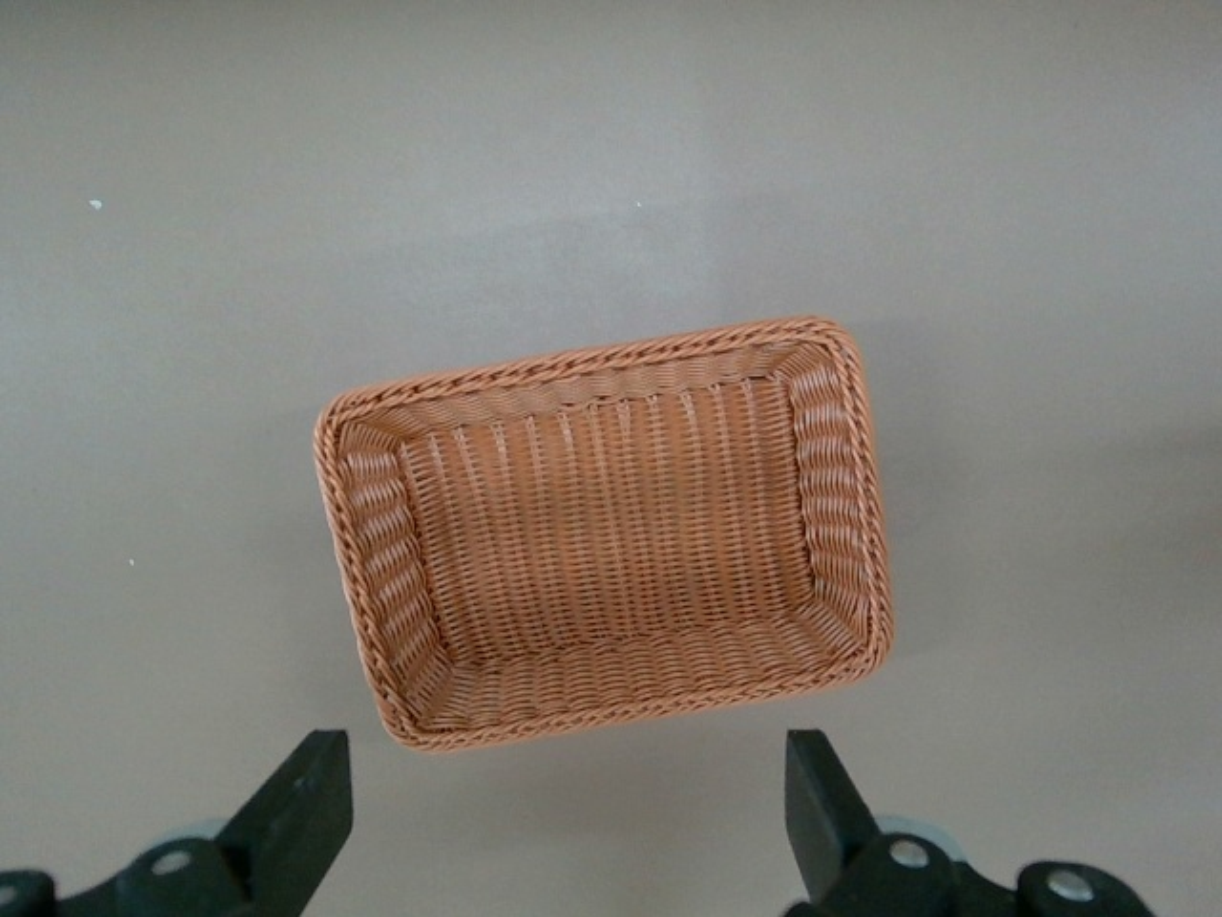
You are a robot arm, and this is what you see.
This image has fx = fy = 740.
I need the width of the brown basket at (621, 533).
22.7 centimeters.
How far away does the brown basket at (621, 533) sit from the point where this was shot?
49.5 centimeters.
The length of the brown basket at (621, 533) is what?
32.1 centimeters.
